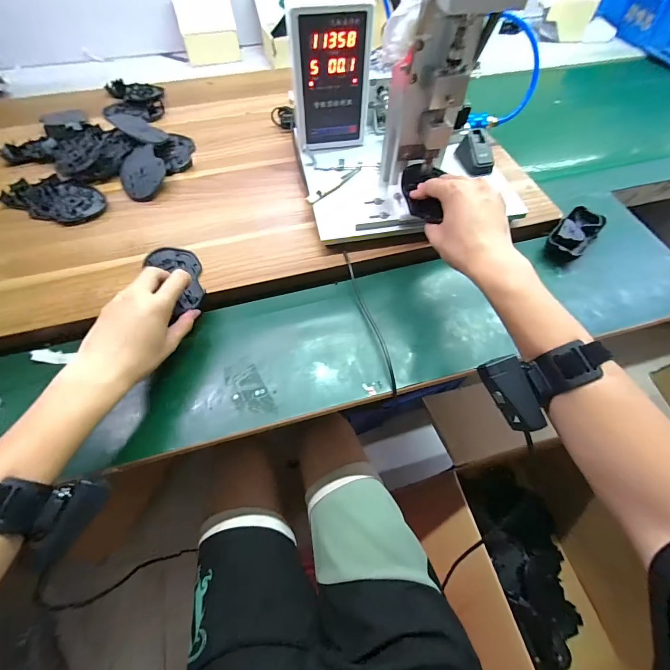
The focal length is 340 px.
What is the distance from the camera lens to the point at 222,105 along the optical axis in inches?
26.74

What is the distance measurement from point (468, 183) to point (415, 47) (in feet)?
0.477

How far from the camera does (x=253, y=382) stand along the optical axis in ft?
1.337

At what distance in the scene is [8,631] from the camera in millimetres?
689

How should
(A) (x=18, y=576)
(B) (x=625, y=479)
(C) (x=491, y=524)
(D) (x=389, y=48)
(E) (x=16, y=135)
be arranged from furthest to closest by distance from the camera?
(C) (x=491, y=524)
(A) (x=18, y=576)
(E) (x=16, y=135)
(D) (x=389, y=48)
(B) (x=625, y=479)

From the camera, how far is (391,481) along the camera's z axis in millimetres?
1068

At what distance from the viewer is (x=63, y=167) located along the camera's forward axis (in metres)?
0.538

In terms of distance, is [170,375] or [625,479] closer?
[625,479]

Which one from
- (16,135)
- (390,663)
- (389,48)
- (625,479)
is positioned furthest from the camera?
(16,135)

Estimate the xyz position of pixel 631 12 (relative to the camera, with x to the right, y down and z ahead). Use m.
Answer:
(0.776, -0.843, 0.882)

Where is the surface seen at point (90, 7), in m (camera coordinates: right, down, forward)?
(-0.593, -0.796, 0.820)

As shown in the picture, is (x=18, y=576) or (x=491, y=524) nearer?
(x=18, y=576)

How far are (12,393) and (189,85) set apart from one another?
2.218 feet

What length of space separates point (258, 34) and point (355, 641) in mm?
1194

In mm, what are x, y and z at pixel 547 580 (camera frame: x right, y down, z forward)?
(571, 661, 906)

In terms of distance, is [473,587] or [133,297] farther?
[473,587]

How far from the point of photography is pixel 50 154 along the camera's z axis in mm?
557

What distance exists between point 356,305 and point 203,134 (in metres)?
0.454

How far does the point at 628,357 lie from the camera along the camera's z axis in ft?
4.291

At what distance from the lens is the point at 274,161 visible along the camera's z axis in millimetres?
597

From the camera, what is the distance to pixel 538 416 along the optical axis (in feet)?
0.996

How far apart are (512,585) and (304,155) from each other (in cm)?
110.9

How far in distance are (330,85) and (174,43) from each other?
0.772 metres
